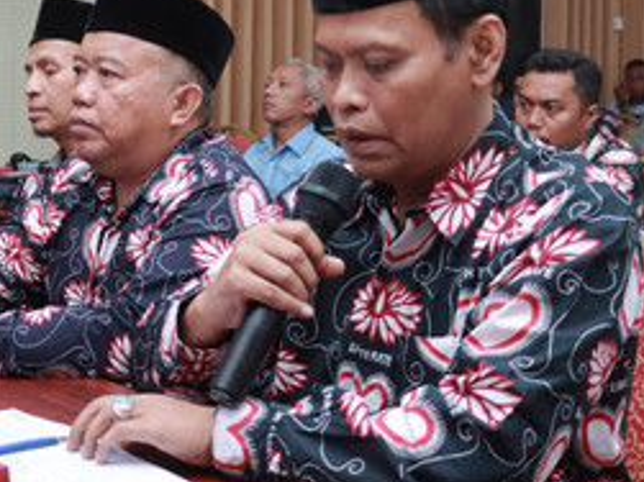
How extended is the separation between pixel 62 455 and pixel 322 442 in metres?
0.28

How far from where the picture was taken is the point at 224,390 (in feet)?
3.91

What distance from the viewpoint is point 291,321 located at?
1.43m

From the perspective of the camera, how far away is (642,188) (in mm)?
3877

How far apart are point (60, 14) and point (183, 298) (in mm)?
1630

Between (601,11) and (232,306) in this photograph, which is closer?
(232,306)

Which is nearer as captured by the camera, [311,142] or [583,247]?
[583,247]

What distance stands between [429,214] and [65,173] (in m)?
1.06

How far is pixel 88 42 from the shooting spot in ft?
6.52

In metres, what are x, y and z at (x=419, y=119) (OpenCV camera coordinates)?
(0.10, -0.12, 1.28)

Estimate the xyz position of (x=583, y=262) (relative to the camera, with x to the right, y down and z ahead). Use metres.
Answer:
(0.23, 0.02, 1.19)

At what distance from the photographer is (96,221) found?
2.05m

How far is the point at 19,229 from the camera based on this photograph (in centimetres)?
215

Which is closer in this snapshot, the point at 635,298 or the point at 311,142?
the point at 635,298

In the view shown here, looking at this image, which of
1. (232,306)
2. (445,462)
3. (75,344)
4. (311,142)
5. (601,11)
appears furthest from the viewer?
(601,11)

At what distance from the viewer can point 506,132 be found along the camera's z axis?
4.39 ft

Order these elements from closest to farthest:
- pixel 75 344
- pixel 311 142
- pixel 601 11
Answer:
pixel 75 344, pixel 311 142, pixel 601 11

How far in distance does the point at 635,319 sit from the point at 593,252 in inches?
4.0

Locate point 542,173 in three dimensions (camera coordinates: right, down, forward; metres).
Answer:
(0.22, -0.07, 1.30)

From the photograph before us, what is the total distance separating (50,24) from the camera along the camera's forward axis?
9.74 feet

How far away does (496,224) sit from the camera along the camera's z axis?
129cm

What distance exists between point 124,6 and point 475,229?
0.90 metres

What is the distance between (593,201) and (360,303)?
0.28m
